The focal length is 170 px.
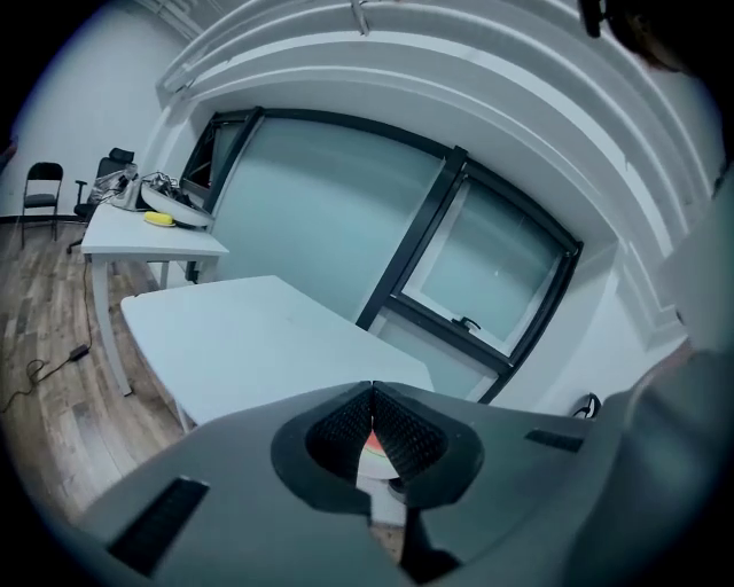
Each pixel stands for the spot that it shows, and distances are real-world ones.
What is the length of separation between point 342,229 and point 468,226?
70.0cm

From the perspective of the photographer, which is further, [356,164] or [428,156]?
[356,164]

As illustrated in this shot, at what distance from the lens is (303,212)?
99.8cm

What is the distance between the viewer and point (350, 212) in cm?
93.8

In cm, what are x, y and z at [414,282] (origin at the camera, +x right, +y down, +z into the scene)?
(25.2, -5.8, 92.3)

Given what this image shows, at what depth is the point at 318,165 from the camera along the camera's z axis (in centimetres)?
94.2

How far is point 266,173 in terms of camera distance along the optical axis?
40.34 inches

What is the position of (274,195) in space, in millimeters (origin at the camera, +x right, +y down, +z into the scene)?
(-653, -684, 1029)

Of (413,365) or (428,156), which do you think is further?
(428,156)

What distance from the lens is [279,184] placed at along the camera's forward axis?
1012mm

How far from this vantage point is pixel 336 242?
0.976 meters

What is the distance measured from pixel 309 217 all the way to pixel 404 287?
0.718 metres

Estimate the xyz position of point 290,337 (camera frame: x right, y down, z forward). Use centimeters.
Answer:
(-21.7, 12.5, 45.2)

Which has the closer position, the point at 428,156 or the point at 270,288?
the point at 270,288

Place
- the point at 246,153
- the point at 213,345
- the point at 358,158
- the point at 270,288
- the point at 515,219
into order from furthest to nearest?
the point at 246,153
the point at 358,158
the point at 515,219
the point at 270,288
the point at 213,345

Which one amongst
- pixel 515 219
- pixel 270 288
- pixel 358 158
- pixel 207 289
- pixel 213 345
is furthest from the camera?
pixel 358 158

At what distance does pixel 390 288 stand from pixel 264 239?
0.941 meters

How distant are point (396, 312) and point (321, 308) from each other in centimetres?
39.4

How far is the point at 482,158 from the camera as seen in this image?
26.22 inches

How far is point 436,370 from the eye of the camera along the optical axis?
3.144 ft

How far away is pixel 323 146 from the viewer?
917 millimetres

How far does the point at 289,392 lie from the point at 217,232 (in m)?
1.634

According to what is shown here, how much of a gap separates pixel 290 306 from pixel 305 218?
665 millimetres
